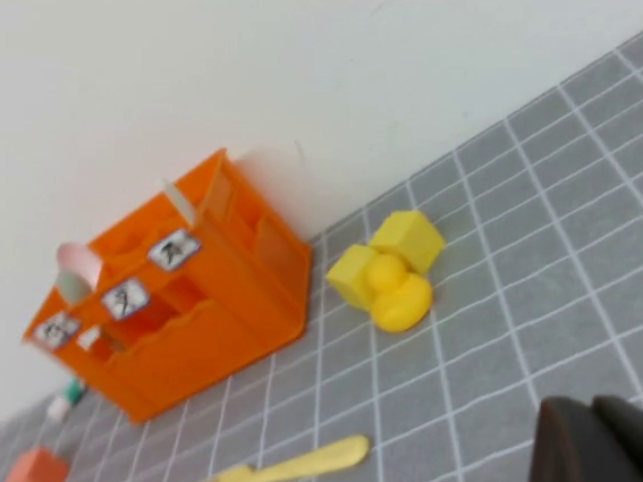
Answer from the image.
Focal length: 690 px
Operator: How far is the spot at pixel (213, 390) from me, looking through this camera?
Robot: 589 millimeters
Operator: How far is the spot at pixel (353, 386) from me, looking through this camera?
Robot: 474 millimeters
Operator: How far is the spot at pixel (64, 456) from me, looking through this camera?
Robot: 674 millimeters
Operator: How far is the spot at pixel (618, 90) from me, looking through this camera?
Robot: 538 millimeters
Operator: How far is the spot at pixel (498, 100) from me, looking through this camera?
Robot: 613 millimeters
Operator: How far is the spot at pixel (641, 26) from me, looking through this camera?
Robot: 576 millimeters
